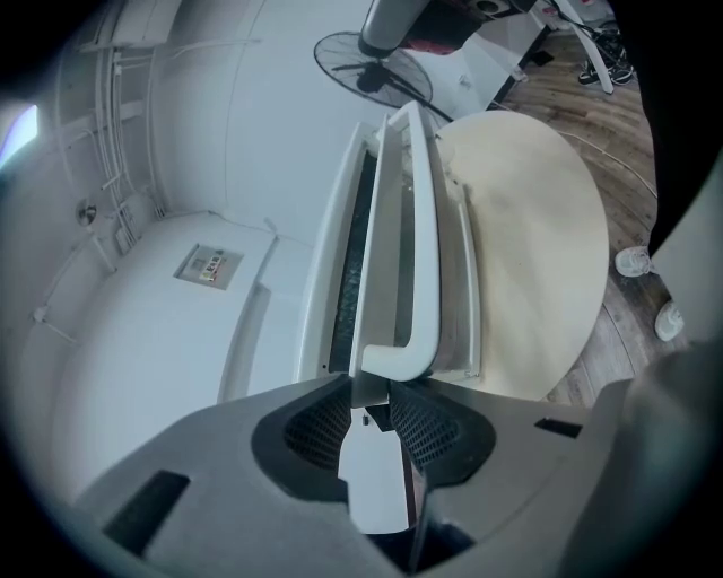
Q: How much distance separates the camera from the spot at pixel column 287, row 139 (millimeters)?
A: It's roughly 1090 mm from the lens.
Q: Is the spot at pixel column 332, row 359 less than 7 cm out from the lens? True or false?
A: False.
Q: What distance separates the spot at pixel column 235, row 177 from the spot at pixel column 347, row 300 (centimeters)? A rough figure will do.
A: approx 201 cm
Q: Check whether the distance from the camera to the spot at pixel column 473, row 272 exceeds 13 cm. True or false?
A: True.
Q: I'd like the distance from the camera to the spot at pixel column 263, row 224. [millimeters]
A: Depth: 1679 mm.
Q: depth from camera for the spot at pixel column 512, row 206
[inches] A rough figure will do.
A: 9 in or so.
